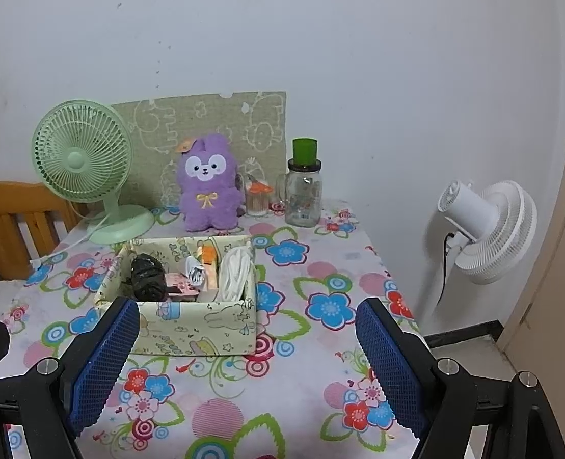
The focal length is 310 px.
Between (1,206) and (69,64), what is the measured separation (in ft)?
1.662

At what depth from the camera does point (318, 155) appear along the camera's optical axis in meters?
0.768

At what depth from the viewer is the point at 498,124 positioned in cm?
75.9

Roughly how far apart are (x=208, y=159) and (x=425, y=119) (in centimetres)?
57.3

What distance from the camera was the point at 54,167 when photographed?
0.485m

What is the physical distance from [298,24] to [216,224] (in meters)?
0.500

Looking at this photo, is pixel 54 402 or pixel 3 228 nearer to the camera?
pixel 54 402

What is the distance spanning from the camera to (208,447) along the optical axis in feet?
0.880

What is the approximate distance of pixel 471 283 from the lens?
1078 millimetres

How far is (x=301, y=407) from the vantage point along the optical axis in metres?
0.320

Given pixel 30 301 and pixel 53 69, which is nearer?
pixel 30 301

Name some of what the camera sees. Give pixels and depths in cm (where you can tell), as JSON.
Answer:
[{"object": "pale green fabric box", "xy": [198, 329], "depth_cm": 34.9}, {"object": "green desk fan", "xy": [84, 169], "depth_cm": 49.8}, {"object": "purple plush toy", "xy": [209, 184], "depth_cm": 65.6}, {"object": "small glass", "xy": [258, 197]}, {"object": "white floor fan", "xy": [489, 230], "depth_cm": 67.6}]

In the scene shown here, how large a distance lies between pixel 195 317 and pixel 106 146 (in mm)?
378

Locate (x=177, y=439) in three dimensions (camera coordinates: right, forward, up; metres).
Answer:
(-0.106, 0.272, -0.231)

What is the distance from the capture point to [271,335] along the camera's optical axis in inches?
16.56

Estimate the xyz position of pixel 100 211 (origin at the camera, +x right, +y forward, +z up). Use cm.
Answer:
(-49.5, 75.6, 4.6)

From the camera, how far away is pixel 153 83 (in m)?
0.639

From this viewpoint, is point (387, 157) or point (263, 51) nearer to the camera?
point (263, 51)
